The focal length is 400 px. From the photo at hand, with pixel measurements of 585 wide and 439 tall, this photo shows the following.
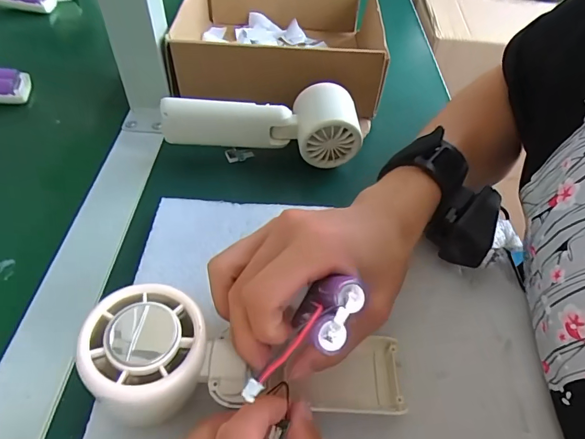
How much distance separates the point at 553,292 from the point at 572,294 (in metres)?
0.011

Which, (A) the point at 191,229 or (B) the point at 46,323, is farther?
(A) the point at 191,229

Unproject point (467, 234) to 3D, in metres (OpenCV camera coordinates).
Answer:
(0.121, 0.011, 0.270)

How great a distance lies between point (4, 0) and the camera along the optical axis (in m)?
0.524

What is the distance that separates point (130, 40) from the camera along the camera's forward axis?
359 mm

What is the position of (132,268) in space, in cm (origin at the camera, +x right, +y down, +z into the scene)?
(-10.9, 3.3, 28.0)

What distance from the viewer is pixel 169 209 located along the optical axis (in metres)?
0.309

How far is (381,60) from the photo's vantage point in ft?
1.195

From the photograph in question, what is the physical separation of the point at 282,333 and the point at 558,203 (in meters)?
0.174

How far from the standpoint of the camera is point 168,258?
283 millimetres

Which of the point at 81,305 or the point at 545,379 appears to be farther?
the point at 81,305

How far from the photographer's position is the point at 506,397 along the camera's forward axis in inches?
8.83

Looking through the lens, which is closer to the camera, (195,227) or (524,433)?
(524,433)

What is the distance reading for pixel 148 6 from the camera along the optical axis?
333 millimetres

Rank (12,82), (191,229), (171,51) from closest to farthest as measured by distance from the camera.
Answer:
(191,229) → (171,51) → (12,82)

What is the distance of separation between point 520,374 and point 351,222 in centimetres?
13.9

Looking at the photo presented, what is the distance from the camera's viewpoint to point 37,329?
25.1 centimetres

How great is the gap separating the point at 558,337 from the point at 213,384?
0.610 ft

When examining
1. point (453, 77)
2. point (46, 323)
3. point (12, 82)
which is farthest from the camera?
point (453, 77)

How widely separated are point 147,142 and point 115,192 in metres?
0.066

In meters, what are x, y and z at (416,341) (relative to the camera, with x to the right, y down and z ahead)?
(0.079, 0.077, 0.250)

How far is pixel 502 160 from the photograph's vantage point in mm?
324

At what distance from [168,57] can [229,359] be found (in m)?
0.285
